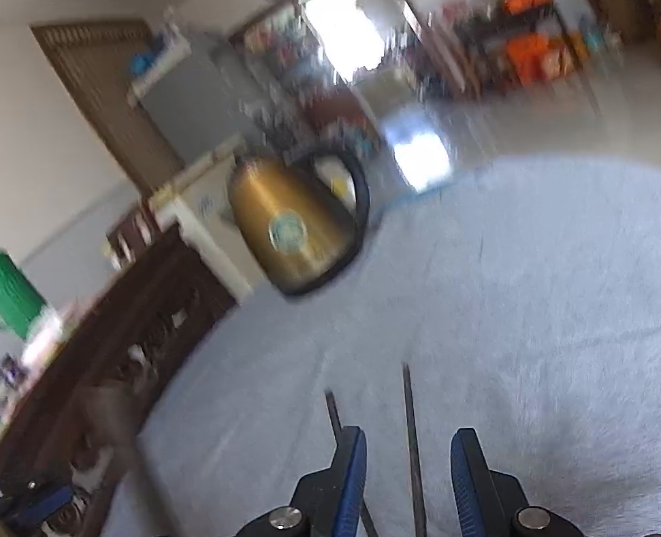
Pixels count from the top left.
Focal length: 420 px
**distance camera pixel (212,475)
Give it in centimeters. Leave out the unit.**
40.4

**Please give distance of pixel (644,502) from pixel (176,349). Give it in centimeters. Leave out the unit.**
84.6

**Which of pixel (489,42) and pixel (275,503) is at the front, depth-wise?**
pixel (275,503)

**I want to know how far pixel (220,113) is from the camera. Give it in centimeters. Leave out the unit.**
281.8

